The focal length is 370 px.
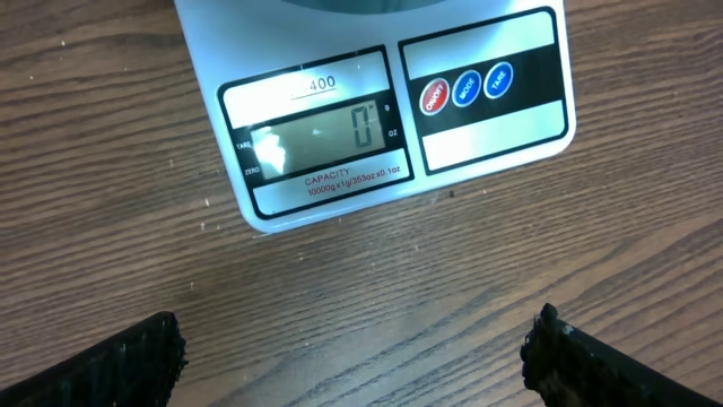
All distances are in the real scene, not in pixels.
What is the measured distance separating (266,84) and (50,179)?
0.103 m

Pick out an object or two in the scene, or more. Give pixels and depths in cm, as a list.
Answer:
- zeroed scale (486,126): 15.7 cm

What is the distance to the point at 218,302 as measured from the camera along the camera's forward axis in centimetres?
16.7

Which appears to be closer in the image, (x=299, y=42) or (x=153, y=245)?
(x=299, y=42)

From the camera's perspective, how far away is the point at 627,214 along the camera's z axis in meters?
0.185

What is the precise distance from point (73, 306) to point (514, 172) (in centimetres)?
21.1

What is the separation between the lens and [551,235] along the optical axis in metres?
0.181

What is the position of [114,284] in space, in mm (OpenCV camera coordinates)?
(-110, 35, 162)

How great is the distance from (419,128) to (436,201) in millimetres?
38

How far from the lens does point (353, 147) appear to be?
0.152 meters

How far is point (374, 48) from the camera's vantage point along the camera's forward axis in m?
0.145

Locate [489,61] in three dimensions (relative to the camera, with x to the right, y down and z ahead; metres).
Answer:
(0.053, -0.059, 0.152)

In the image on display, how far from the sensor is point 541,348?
0.312 feet

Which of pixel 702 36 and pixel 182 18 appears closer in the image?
pixel 182 18

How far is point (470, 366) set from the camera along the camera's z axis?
0.182 meters

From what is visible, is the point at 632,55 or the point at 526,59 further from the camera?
the point at 632,55

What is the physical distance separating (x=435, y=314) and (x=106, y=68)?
184mm

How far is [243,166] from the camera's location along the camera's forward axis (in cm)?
14.7
